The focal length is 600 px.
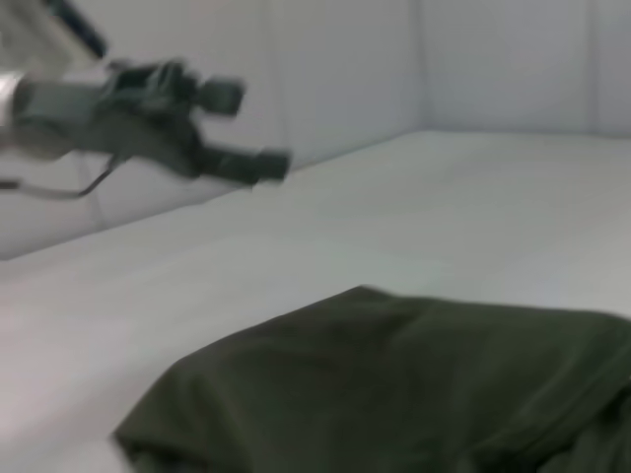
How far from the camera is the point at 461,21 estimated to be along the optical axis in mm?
1179

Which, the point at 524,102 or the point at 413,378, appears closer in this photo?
the point at 413,378

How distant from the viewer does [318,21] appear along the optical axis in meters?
1.118

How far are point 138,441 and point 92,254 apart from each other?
46.7cm

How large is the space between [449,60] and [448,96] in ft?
0.239

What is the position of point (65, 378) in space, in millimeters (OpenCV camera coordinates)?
(-209, 114, 493)

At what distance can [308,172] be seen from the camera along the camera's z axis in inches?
44.06

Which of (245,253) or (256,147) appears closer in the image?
(245,253)

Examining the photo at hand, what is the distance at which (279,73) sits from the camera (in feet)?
3.568

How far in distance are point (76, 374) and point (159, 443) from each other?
145mm

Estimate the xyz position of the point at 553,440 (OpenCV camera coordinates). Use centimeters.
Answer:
(13.0, 11.3, 33.7)

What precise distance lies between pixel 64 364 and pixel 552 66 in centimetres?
93.3

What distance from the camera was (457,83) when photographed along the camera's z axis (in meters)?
1.236

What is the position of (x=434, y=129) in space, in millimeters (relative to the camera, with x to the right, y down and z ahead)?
(251, -244, 1331)

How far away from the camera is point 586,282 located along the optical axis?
532mm

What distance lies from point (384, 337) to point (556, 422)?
0.152 meters

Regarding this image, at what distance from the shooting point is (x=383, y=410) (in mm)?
389

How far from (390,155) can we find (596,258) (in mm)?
618

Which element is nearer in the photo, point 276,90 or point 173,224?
point 173,224

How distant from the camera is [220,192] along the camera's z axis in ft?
3.443

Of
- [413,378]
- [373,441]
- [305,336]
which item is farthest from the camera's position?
[305,336]

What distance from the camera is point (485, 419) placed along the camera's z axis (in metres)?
0.367

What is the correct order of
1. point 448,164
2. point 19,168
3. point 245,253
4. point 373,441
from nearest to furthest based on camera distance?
point 373,441, point 245,253, point 19,168, point 448,164
